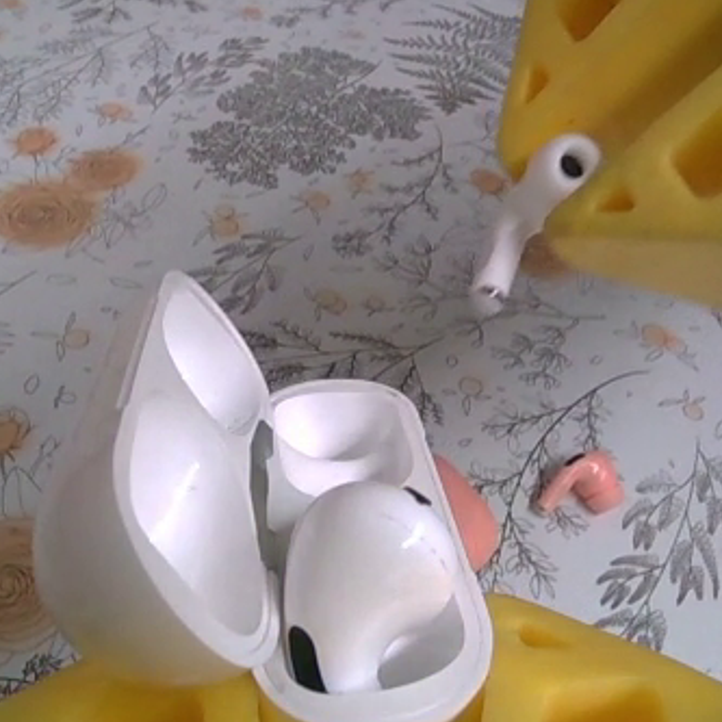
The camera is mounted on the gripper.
Prompt: How wide do my fingers need to spread to hold the seated earbud at column 374, row 562?
Response: The true width of the seated earbud at column 374, row 562 is 1.4 centimetres.

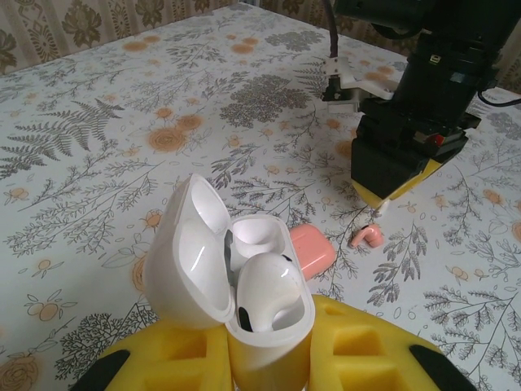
Prompt: How wide do my fingers need to spread to hold the docked white earbud at column 270, row 283?
Response: The true width of the docked white earbud at column 270, row 283 is 1.4 centimetres.

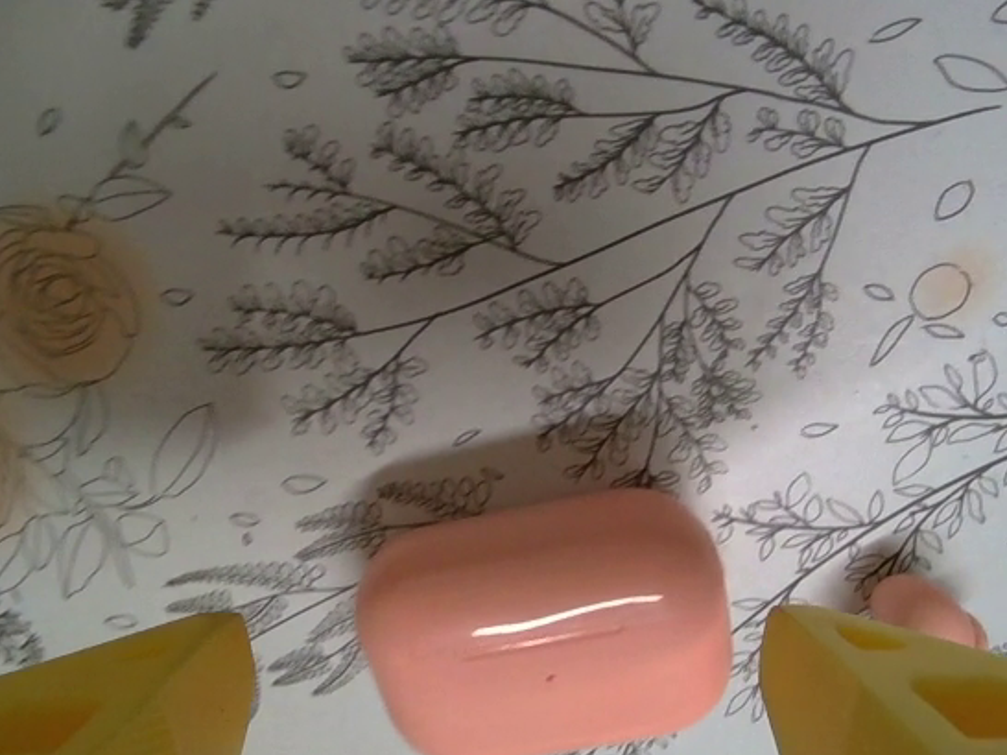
Prompt: How wide do my fingers need to spread to hold the glossy pink rounded charging case?
Response: The true width of the glossy pink rounded charging case is 5.7 centimetres.

